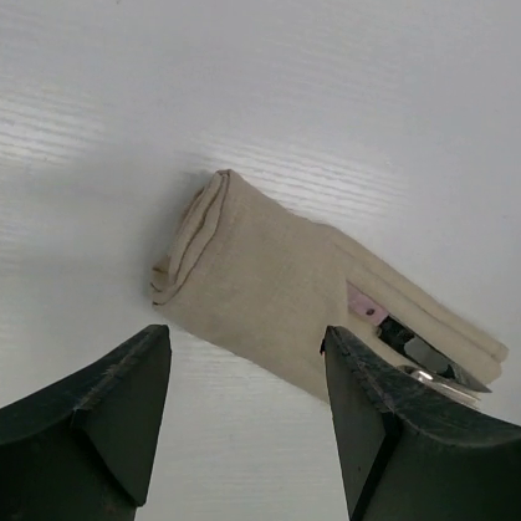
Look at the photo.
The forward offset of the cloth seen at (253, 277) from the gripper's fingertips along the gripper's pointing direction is 8.4 centimeters.
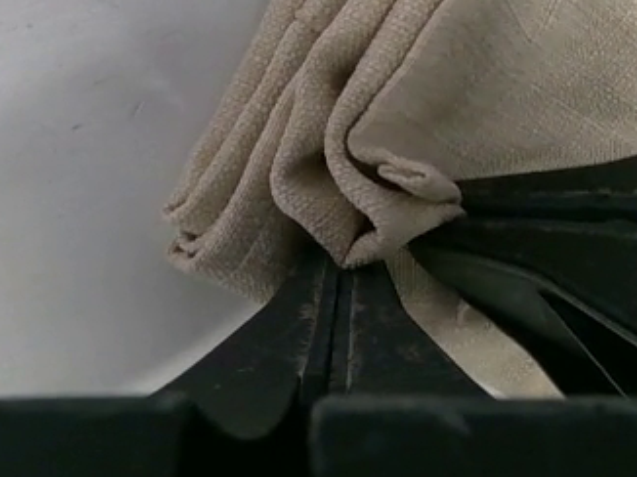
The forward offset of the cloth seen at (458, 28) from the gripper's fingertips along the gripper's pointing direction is 1.5 centimeters.
